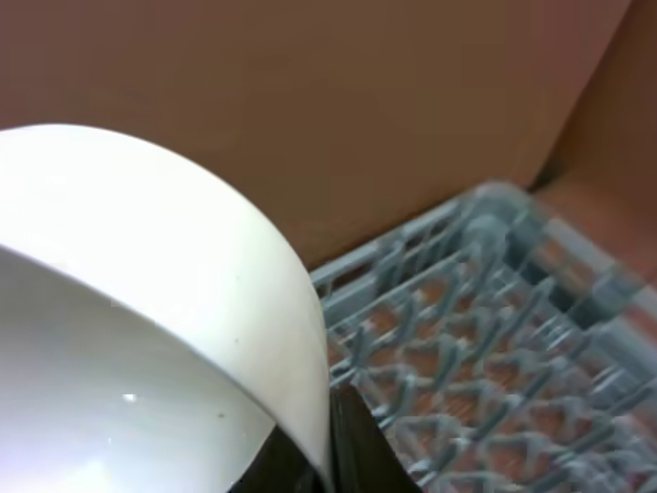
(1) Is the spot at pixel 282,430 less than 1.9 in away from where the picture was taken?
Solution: no
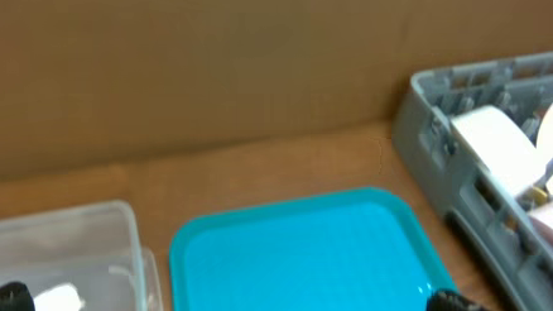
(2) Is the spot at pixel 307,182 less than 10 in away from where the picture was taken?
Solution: no
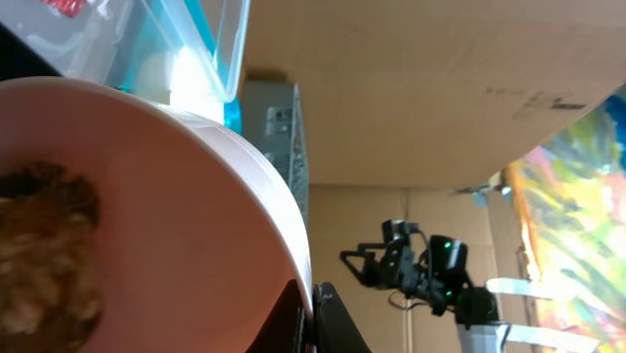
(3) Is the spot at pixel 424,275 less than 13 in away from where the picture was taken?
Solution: no
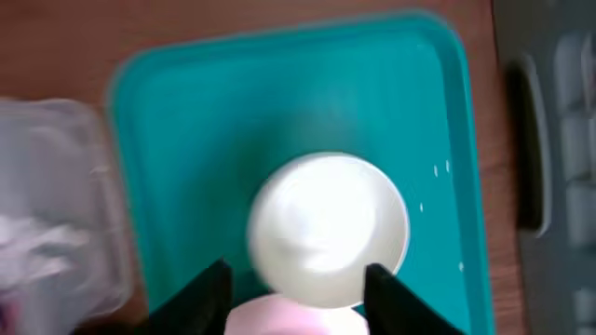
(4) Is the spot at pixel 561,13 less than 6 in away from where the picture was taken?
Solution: no
